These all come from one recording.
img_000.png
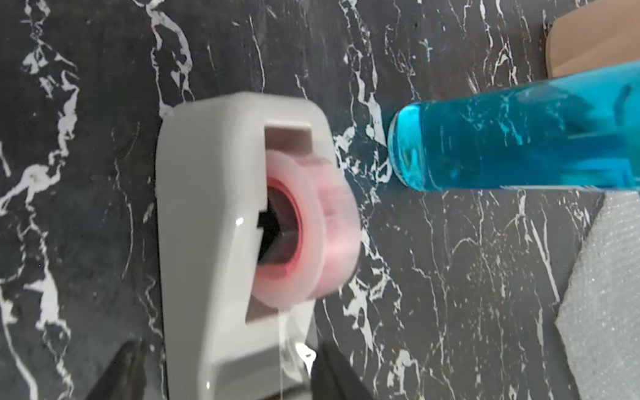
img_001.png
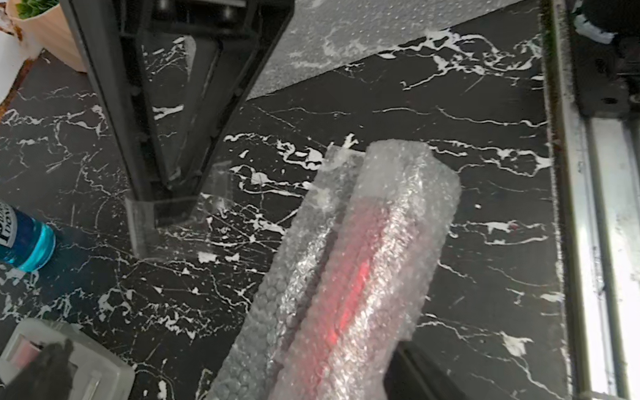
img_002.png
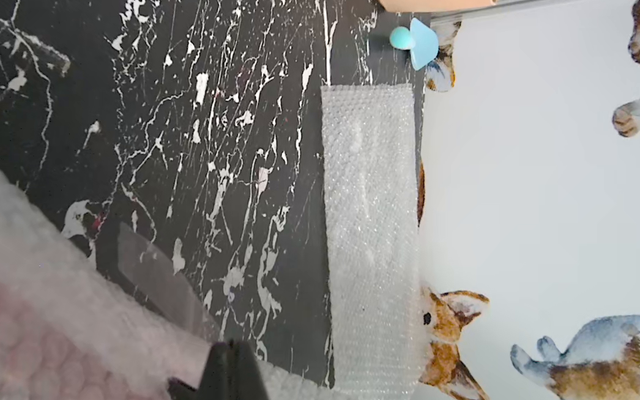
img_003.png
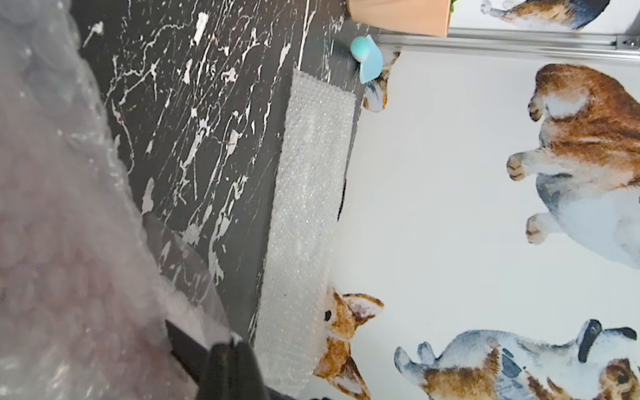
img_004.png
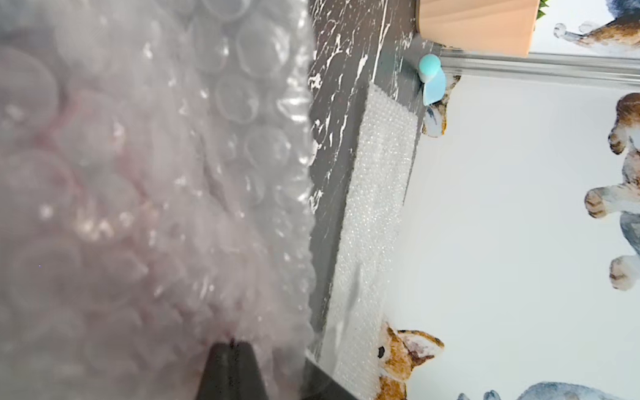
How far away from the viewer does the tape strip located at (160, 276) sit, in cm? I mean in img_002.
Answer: The camera is 23.2 cm from the tape strip located at (160, 276).
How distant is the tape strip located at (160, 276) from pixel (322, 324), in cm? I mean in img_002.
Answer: The distance is about 22.4 cm.
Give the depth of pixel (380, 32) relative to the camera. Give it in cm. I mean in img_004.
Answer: It's 39.1 cm away.
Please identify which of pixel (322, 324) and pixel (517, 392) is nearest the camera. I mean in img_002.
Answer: Pixel (322, 324) is nearer.
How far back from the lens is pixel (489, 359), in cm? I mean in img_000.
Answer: Somewhere near 34.7 cm.
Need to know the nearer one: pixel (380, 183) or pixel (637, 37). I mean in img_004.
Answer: Pixel (380, 183) is closer to the camera.
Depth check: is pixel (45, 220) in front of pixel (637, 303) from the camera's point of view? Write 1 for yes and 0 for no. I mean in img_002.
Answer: 1
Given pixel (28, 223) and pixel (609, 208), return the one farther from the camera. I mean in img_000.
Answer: I'd go with pixel (609, 208).
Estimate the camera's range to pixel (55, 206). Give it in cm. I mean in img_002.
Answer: It's roughly 16.9 cm from the lens.
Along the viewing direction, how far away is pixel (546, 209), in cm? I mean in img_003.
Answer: Its depth is about 76.2 cm.
